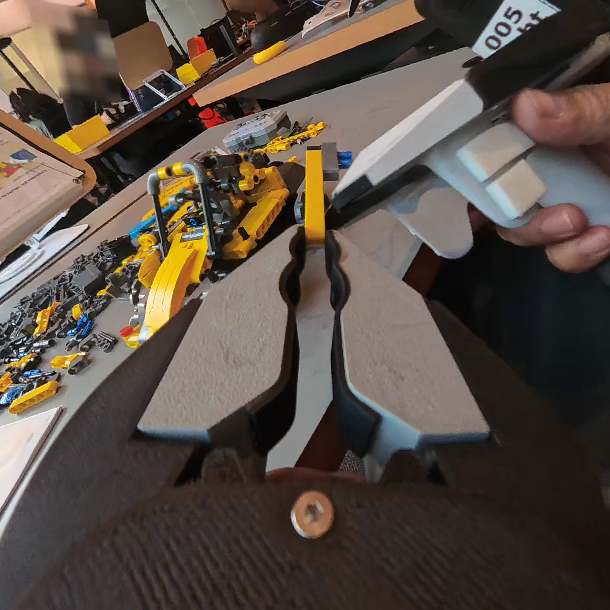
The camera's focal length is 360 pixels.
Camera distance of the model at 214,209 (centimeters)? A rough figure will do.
23 cm
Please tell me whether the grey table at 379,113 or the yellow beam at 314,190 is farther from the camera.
the grey table
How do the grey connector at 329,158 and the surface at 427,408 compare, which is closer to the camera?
the surface at 427,408
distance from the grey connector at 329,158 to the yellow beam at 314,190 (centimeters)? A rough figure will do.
4 cm
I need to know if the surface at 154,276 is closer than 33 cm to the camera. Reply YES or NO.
YES
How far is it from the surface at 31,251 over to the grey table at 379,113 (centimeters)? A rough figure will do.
65 cm
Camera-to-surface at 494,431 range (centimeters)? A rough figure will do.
7 cm
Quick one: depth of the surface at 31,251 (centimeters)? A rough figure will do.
66 cm
